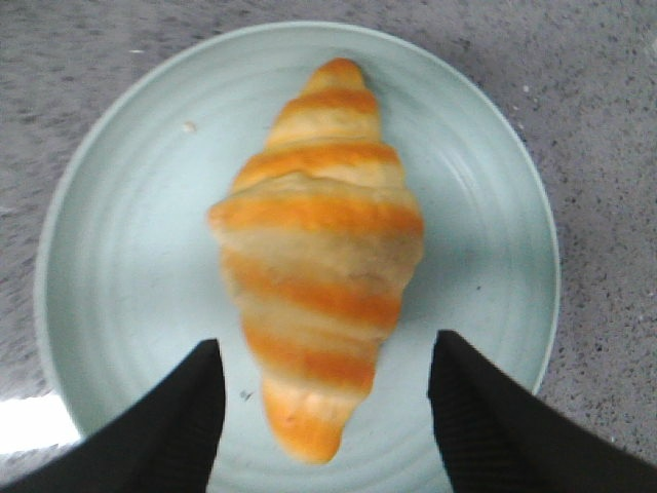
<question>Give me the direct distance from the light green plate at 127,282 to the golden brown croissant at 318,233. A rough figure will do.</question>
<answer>86 millimeters</answer>
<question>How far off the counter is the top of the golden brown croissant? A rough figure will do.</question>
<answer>52 millimeters</answer>
